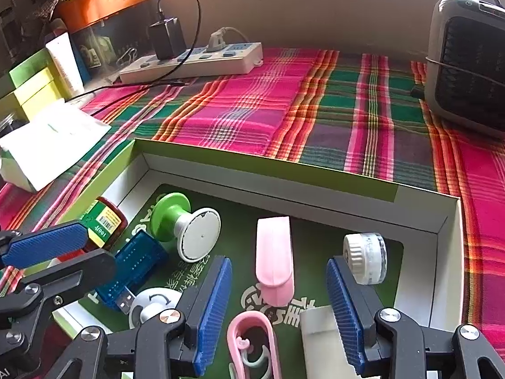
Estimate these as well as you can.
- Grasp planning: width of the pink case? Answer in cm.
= 1.9
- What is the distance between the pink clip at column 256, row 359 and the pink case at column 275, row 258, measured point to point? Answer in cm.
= 5.1
